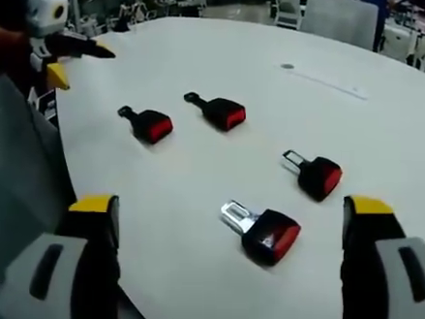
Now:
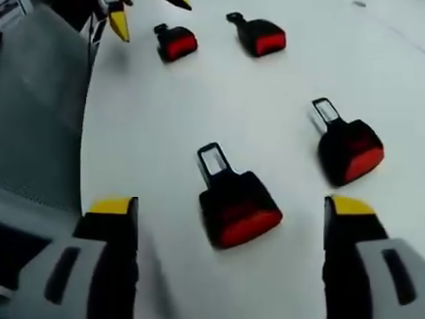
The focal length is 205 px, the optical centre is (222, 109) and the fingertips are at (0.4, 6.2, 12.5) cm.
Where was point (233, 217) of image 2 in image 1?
[274, 238]
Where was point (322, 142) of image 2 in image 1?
[299, 178]
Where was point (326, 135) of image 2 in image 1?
[301, 173]
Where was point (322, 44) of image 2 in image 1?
[271, 109]
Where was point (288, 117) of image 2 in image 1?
[269, 170]
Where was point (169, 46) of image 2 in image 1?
[149, 130]
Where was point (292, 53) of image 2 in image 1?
[252, 122]
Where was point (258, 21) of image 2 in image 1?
[217, 100]
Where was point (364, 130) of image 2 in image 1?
[324, 162]
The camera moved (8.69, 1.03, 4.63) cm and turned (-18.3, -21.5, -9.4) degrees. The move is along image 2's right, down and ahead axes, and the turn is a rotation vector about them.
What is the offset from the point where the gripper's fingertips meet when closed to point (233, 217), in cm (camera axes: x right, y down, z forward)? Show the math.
In image 1: (274, 238)
Lens distortion: large, but it mostly cancels out here
Corrected for the turn = (274, 238) rotated by (18.3, 21.5, 9.4) degrees = (335, 184)
Parallax in x = 335 - 233 = 102 px
Pixels from centre = 335 - 222 = 113 px
Depth = (focal length × move right - pixels from centre × move ahead) / parallax = (205 × 8.69 - 113 × 4.63) / 102 = (1781.45 - 523.19) / 102 = 1258.26 / 102 = 12.3 cm
Right of the camera ≈ 0.7 cm
Down from the camera ≈ 7.2 cm
From the fingertips = (right, down, depth) - fingertips = (0.7, 7.2, 12.3) - (0.4, 6.2, 12.5) = (0.3, 1.0, -0.2) cm
Would closing now pinch that exact spot? maybe
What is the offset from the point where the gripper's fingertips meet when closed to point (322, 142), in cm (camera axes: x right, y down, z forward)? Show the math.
In image 1: (299, 178)
Lens distortion: large, but it mostly cancels out here
Corrected for the turn = (299, 178) rotated by (18.3, 21.5, 9.4) degrees = (386, 138)
Parallax in x = 386 - 322 = 64 px
Pixels from centre = 386 - 222 = 164 px
Depth = (focal length × move right - pixels from centre × move ahead) / parallax = (205 × 8.69 - 164 × 4.63) / 64 = (1781.45 - 759.32) / 64 = 1022.13 / 64 = 16.0 cm
Right of the camera ≈ 8.7 cm
Down from the camera ≈ 2.8 cm
From the fingertips = (right, down, depth) - fingertips = (8.7, 2.8, 16.0) - (0.4, 6.2, 12.5) = (8.3, -3.4, 3.5) cm
Would closing now pinch that exact spot? no
